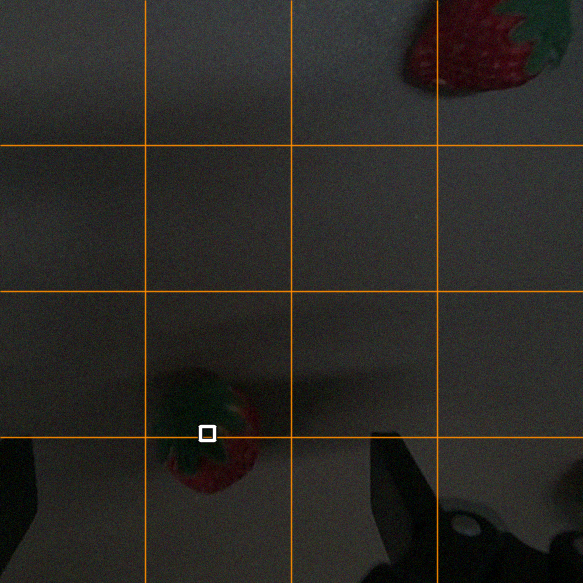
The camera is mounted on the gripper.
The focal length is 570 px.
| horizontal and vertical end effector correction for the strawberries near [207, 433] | right 0.1 centimeters and up 0.6 centimeters |
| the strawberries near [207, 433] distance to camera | 15.8 centimeters |
